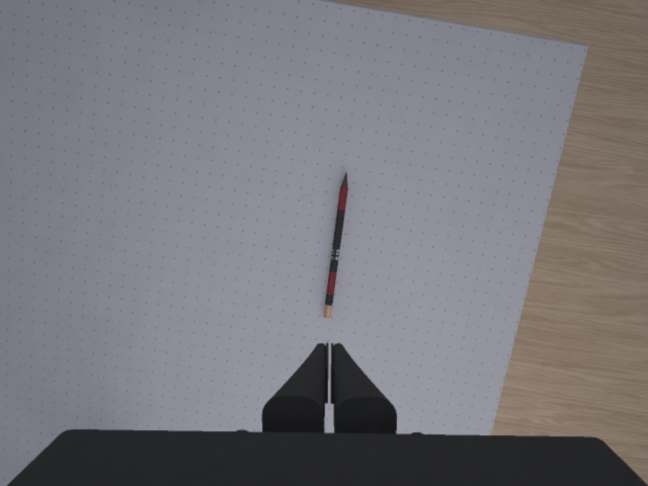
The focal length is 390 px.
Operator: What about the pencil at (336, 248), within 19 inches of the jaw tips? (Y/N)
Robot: Y
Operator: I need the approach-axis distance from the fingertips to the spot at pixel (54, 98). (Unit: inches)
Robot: approx. 9.2 inches
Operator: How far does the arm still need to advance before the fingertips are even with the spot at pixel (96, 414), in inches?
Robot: approx. 9.2 inches
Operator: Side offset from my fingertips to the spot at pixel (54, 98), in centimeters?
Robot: 24.4 centimeters to the left
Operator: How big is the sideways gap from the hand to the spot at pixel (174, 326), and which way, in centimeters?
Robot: 15.1 centimeters to the left
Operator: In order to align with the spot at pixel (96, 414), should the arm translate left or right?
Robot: left
